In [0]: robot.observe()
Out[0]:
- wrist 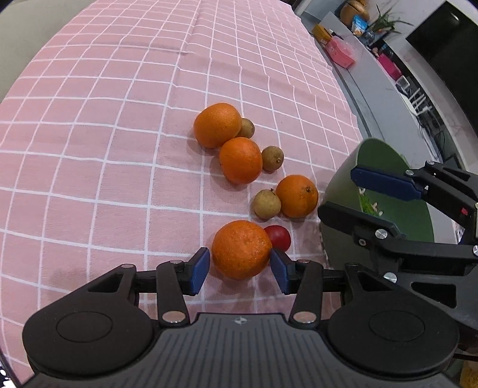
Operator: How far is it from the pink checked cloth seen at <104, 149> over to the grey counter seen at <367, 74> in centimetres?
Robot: 202.4 centimeters
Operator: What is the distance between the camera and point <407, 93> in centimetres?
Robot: 126.1 centimeters
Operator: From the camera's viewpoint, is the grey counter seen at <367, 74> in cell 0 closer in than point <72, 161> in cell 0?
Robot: no
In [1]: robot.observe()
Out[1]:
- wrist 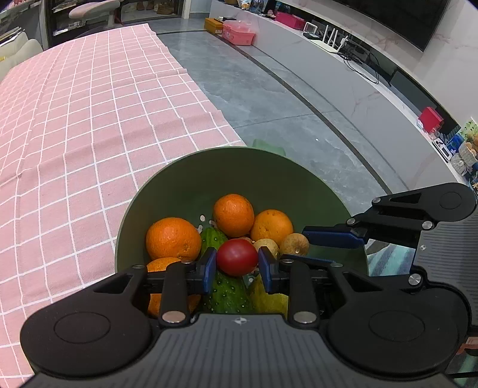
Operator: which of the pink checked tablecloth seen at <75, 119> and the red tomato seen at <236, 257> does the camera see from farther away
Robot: the pink checked tablecloth
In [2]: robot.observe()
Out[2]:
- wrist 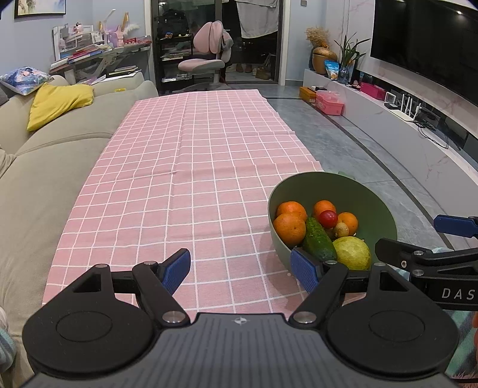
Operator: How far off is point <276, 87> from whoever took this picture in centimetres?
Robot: 269.1 centimeters
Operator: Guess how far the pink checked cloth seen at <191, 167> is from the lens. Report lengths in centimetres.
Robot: 49.7 centimeters
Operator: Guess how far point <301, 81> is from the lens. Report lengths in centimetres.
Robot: 272.6 centimeters
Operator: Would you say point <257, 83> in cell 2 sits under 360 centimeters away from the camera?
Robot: yes
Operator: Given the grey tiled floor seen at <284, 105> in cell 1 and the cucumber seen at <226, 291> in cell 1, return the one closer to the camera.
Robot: the cucumber
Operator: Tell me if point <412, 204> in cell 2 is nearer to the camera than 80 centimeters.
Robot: no
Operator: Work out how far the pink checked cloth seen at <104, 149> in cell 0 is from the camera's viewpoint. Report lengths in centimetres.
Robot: 17.4 centimeters
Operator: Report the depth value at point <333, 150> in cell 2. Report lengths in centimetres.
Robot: 140.8 centimeters
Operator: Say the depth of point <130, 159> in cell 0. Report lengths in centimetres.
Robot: 18.1 centimeters
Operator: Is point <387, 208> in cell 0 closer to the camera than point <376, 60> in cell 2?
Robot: yes
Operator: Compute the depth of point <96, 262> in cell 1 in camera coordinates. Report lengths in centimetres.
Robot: 18.7 centimeters
